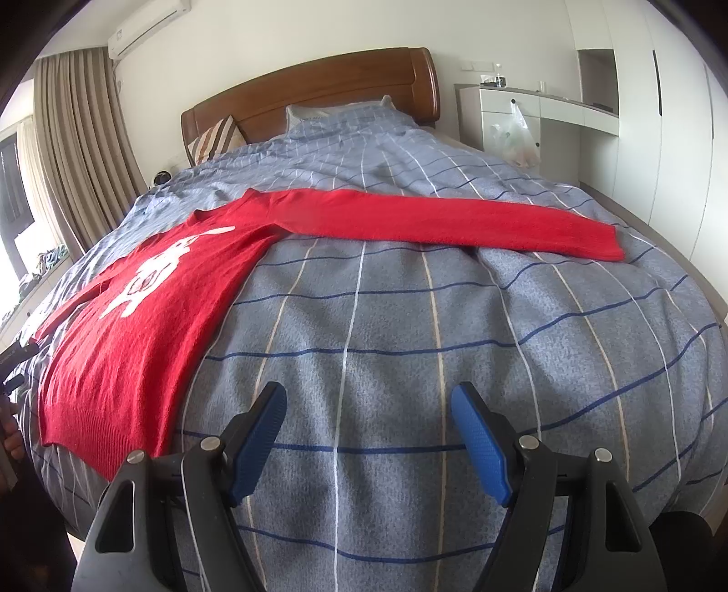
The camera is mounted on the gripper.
In this image, is point (474, 524) over 0.16m away from the camera?
A) Yes B) No
B
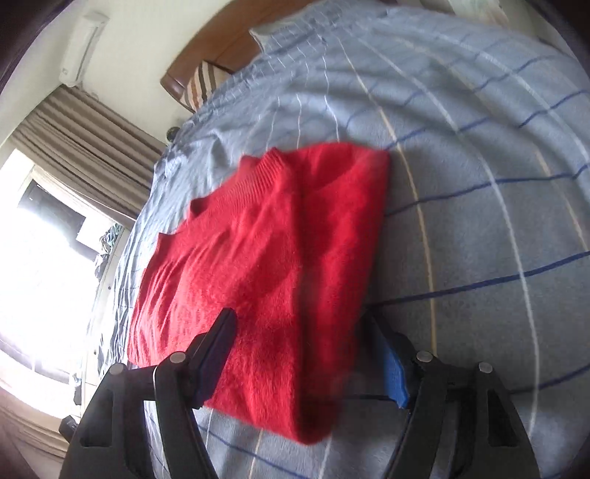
In this image, is point (404, 307) over 0.04m away from the camera?
A) No B) Yes
B
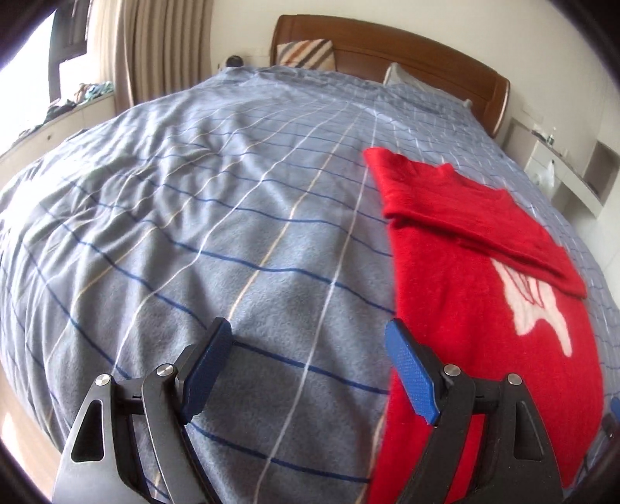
In this image, is point (406, 139) over 0.25m away from the camera?
A) Yes B) No
A
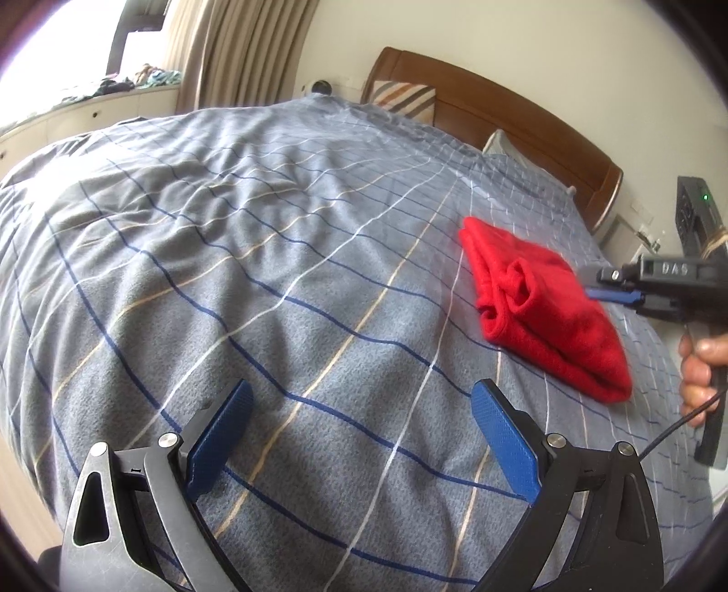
In this image, is point (261, 534) over 0.2m away from the camera?
A) No B) Yes
A
